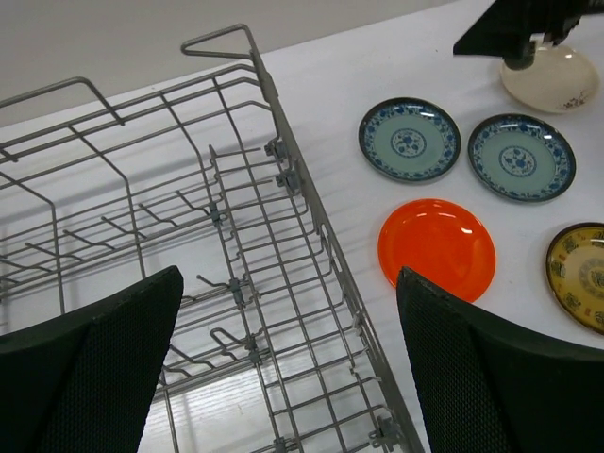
Operator: need width of the patterned plate @ 410,139
I need it in millimeters. Reply in plain English.
Robot: I'd say 148 millimetres.
Operator: I'd like the distance from the camera to the orange plate @ 432,236. I need it in millimeters. Reply in plain English.
Robot: I'd say 497 millimetres.
Operator: what is distance between the dish rack @ 185,175 and the orange plate @ 432,236
I need it in millimeters. Reply in plain English.
Robot: Close to 365 millimetres.
